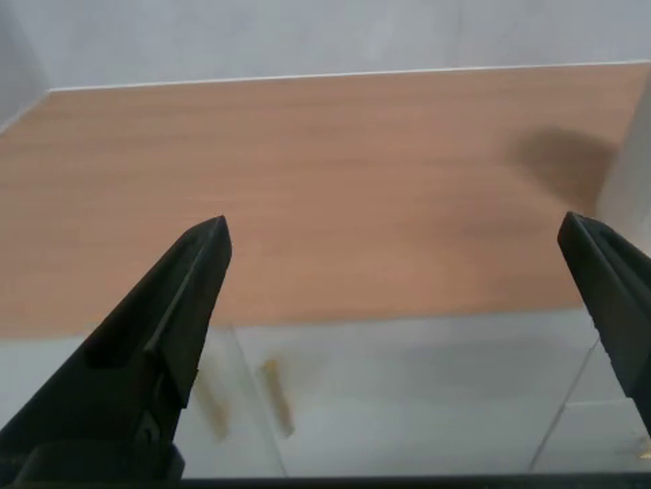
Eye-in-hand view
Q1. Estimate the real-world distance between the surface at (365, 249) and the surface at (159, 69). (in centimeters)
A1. approx 61 cm

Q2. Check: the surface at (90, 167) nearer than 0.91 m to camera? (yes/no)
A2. yes

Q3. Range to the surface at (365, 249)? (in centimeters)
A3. 46 cm or so.

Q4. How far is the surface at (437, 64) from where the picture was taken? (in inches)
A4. That's 32 in.

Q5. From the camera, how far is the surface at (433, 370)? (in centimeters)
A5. Estimated at 46 cm.

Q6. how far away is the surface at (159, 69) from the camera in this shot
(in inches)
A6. It's roughly 33 in from the lens.

